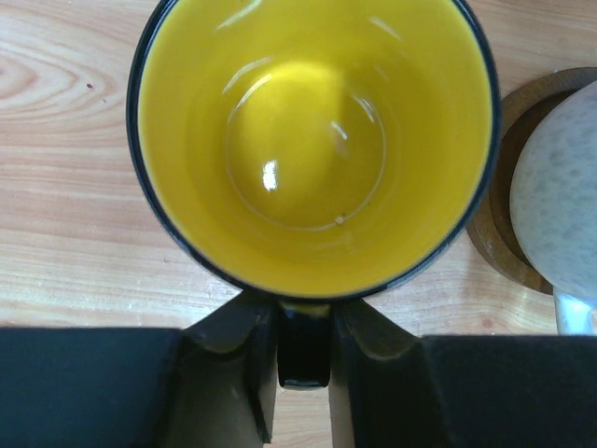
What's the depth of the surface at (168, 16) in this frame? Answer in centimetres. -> ~8.4 centimetres
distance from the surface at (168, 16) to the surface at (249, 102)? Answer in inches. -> ~1.9 inches
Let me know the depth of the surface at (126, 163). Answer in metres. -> ~0.175 metres
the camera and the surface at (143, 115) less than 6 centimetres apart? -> no
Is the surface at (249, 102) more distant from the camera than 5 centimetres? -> yes
